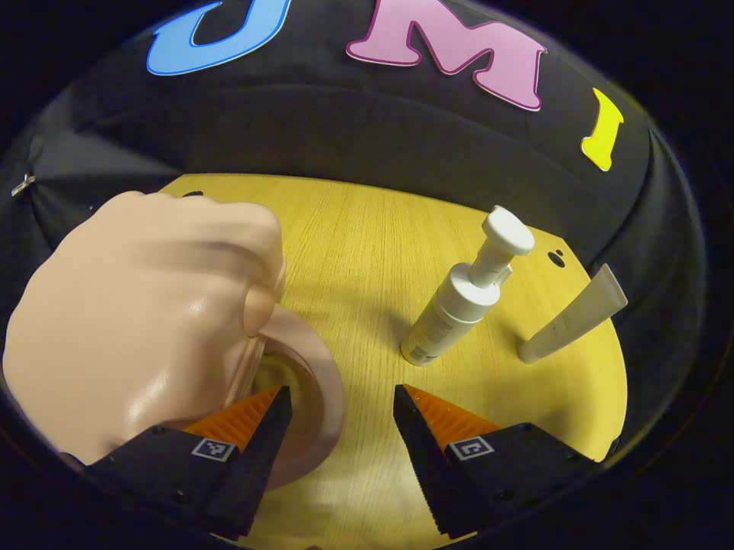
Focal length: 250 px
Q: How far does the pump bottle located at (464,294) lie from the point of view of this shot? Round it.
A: I'd say 16 cm.
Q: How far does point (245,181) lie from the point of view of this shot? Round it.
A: I'd say 45 cm.
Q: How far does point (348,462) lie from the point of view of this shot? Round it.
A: I'd say 16 cm.
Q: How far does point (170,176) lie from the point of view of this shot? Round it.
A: I'd say 46 cm.
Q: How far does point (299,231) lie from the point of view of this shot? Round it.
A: I'd say 36 cm.
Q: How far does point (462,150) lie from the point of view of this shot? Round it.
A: I'd say 40 cm.
